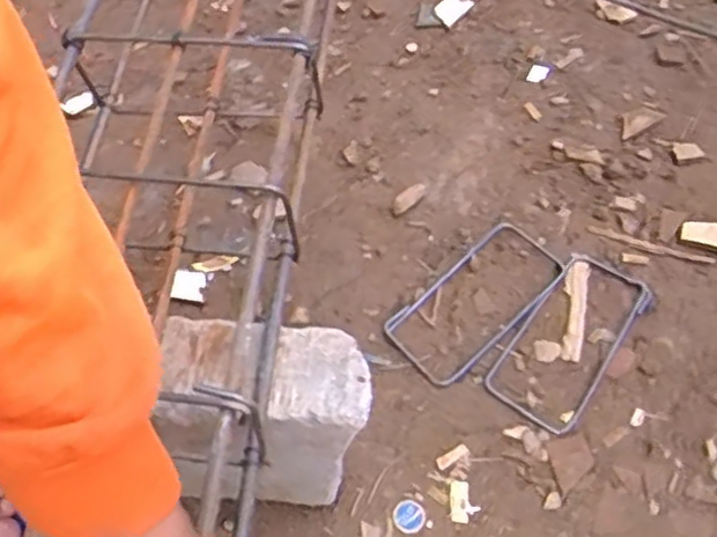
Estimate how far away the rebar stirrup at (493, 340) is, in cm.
78.6
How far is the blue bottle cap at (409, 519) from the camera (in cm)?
66.6
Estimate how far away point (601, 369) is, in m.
0.752
